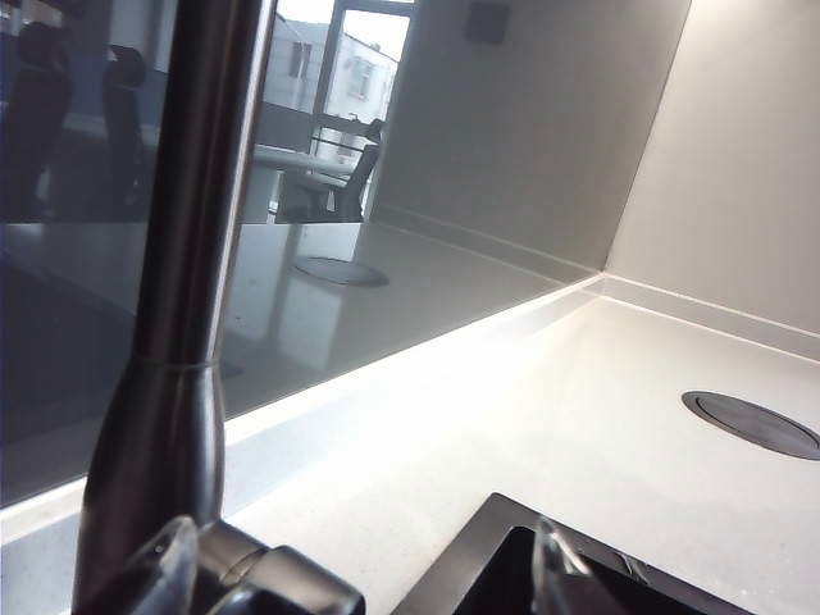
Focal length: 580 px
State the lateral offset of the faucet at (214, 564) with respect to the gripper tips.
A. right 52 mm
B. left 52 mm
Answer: B
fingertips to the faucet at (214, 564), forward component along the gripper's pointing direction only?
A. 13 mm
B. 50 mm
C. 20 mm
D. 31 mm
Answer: B
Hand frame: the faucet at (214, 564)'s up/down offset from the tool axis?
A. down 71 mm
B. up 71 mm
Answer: A
